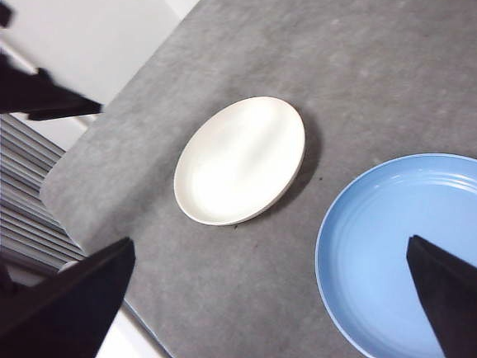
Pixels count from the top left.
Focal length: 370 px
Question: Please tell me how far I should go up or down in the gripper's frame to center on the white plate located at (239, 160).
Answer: 0.117 meters down

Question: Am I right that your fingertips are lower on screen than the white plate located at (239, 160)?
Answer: Yes

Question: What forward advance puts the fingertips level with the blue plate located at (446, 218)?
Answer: 0.200 meters

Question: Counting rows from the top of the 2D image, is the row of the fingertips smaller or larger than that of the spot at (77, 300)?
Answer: Smaller

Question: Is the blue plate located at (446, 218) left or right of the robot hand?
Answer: Right

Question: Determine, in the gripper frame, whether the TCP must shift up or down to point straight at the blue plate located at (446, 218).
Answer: Down

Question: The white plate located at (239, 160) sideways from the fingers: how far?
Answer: 0.043 meters left

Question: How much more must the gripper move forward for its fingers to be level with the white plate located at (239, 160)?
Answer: 0.376 meters

